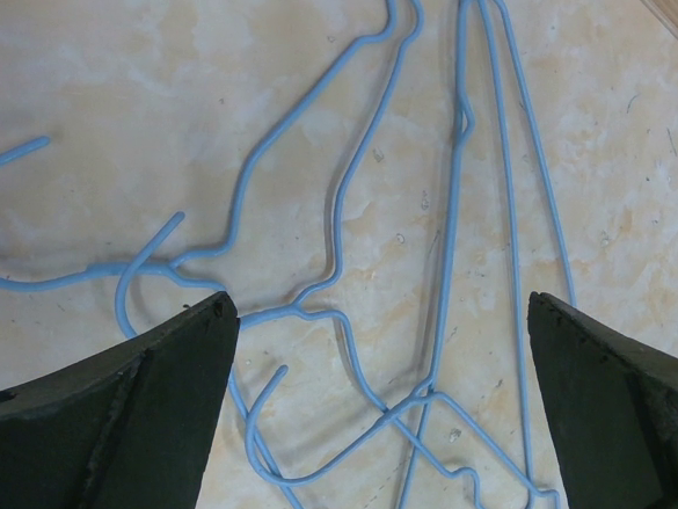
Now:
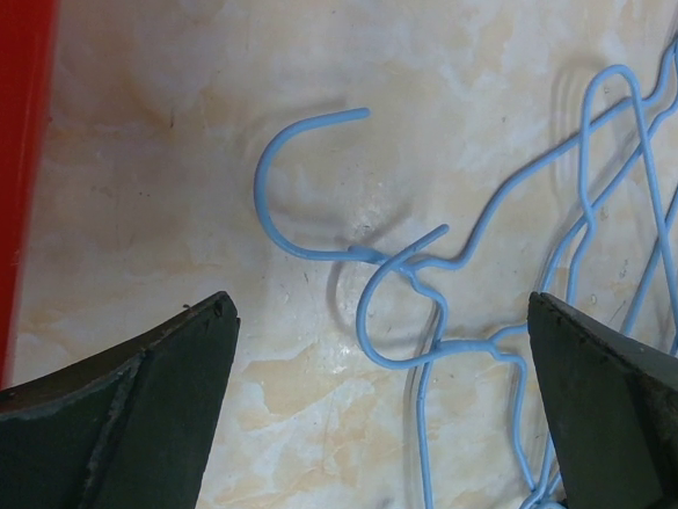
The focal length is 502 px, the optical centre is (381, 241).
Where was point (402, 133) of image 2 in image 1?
[111, 147]
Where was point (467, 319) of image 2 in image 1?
[260, 295]
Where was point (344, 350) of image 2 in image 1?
hidden
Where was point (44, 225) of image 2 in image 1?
out of view
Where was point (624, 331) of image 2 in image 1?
[447, 258]
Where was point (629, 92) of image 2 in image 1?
[358, 32]
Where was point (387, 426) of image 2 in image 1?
hidden
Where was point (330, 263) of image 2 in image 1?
[82, 288]
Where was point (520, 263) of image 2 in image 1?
[299, 228]
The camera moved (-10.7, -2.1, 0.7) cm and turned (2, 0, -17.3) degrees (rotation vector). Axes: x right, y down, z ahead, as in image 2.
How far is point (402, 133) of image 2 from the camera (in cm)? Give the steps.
In image 1: (111, 147)
Lens distortion: small
With the camera's turn undone = (111, 147) rotated by (-2, 0, 17.3) degrees = (151, 90)
Disparity in x = 151 - 402 = -251 px
Pixels from centre = 151 - 381 = -230 px
Depth = (focal length × move right - pixels from centre × move ahead) / disparity = (502 × (-10.7) - (-230) × 0.7) / (-251) = (-5371.4 - (-161)) / (-251) = -5210.4 / (-251) = 20.8 cm
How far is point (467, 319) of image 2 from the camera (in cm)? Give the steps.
In image 1: (260, 295)
Lens distortion: small
With the camera's turn undone = (260, 295) rotated by (-2, 0, 17.3) degrees = (246, 274)
Disparity in x = 246 - 467 = -221 px
Pixels from centre = 246 - 381 = -135 px
Depth = (focal length × move right - pixels from centre × move ahead) / disparity = (502 × (-10.7) - (-135) × 0.7) / (-221) = (-5371.4 - (-94.5)) / (-221) = -5276.9 / (-221) = 23.9 cm
